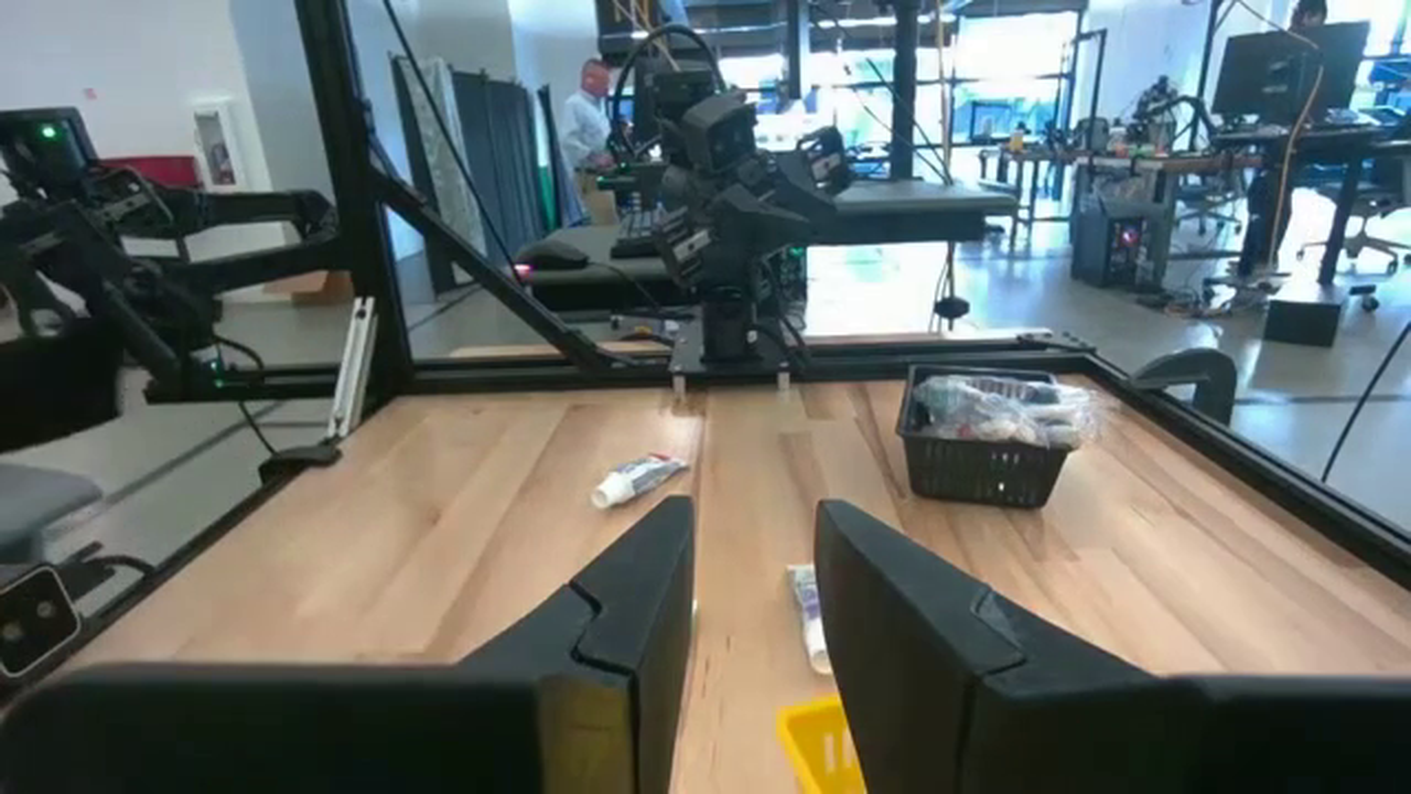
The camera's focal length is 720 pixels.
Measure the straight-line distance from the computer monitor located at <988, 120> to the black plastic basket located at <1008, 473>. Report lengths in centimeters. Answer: 426.9
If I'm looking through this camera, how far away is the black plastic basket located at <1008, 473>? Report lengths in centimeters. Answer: 46.8
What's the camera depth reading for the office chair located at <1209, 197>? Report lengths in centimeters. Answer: 403.8
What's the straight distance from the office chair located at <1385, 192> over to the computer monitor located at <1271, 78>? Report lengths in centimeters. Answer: 98.5
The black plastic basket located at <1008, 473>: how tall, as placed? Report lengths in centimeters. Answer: 4.4
